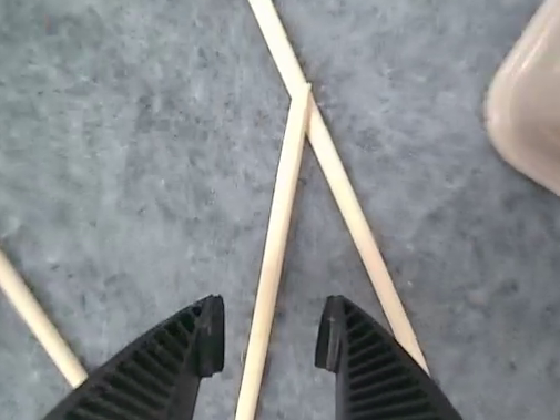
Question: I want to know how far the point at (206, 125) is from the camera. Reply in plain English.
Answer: The distance between the lens and the point at (206, 125) is 5.8 inches.

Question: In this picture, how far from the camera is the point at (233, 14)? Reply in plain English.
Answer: From the viewpoint of this photo, the point at (233, 14) is 5.6 inches away.

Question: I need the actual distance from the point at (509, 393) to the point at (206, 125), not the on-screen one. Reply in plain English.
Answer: The point at (509, 393) and the point at (206, 125) are 5.0 inches apart.

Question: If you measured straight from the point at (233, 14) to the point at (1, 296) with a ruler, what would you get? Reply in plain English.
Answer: In the real scene, the point at (233, 14) and the point at (1, 296) are separated by 4.3 inches, point to point.

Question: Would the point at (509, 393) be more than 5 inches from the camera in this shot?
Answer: Yes

